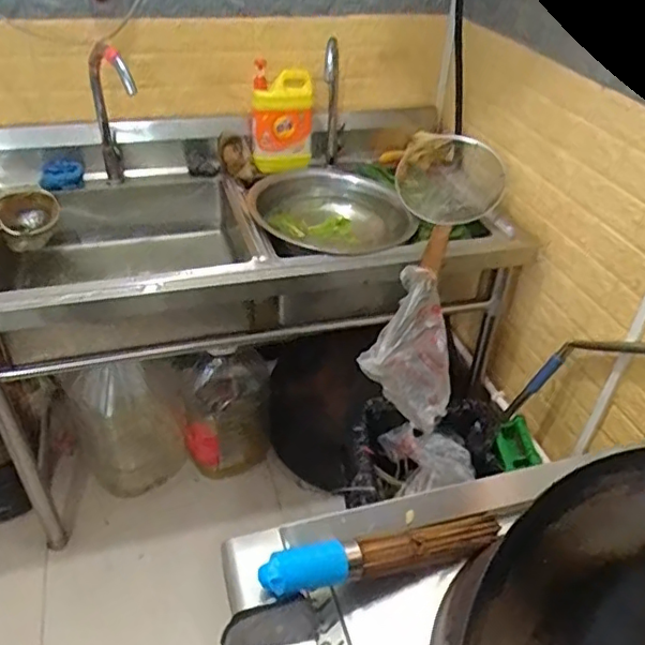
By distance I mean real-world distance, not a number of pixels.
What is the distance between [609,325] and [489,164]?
1.531 feet

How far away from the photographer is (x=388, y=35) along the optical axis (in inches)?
55.16

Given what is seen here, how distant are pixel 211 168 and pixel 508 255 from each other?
649mm

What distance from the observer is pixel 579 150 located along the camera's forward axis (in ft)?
3.842

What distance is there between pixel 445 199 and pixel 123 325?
28.18 inches

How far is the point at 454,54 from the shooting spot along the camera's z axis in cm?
142.8

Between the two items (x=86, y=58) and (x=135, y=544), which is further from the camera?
(x=135, y=544)

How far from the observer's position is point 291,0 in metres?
1.283

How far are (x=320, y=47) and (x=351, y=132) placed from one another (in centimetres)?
20.4

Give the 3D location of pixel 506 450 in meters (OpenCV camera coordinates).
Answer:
(0.371, 0.259, 1.238)

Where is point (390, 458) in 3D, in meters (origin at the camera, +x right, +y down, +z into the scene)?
(0.138, 0.275, 1.242)

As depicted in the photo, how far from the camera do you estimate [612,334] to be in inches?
44.23

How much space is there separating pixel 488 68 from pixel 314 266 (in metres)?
0.644

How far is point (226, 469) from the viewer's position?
5.176 ft

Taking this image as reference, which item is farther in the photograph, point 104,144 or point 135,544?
point 135,544

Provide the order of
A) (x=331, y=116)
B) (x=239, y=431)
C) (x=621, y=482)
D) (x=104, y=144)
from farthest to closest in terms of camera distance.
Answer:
1. (x=239, y=431)
2. (x=331, y=116)
3. (x=104, y=144)
4. (x=621, y=482)

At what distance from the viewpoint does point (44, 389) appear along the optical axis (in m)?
1.377

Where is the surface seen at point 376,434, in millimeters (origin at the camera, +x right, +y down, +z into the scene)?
(112, 232, 1268)

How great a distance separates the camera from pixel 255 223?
4.216ft

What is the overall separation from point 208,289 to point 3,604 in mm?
876

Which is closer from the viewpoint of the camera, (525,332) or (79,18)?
(79,18)

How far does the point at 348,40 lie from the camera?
53.79 inches

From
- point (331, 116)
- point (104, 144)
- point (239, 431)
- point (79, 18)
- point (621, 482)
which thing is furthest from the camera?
point (239, 431)
